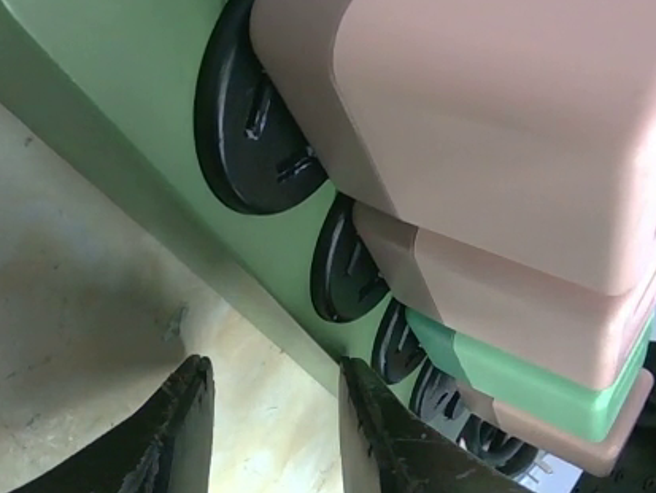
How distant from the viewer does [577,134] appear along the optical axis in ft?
0.223

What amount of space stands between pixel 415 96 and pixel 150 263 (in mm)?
73

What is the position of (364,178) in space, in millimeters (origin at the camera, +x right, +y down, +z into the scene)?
(5, -10, 101)

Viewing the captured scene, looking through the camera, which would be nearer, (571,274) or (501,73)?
(501,73)

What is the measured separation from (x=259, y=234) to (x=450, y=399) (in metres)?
0.131

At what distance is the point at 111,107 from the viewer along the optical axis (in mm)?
76

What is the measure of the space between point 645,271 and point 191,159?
0.210ft

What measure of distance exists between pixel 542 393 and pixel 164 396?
8.1cm

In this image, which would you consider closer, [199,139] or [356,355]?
[199,139]

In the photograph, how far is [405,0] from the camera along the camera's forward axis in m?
0.076

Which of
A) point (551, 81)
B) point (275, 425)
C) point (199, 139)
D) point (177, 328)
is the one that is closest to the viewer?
point (551, 81)

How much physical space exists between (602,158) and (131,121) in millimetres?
51

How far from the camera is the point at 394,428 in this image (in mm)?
101

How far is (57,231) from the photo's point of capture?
0.359ft

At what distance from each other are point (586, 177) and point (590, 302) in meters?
0.036

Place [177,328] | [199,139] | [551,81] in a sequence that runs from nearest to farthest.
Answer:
[551,81]
[199,139]
[177,328]

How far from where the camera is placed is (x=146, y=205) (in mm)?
103

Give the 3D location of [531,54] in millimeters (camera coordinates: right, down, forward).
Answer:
(20, -18, 69)

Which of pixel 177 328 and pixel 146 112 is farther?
pixel 177 328

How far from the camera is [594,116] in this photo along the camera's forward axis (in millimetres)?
67

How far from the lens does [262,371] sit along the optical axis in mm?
183

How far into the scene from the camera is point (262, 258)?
111 millimetres

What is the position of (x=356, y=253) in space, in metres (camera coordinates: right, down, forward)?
(0.005, 0.001, 0.129)
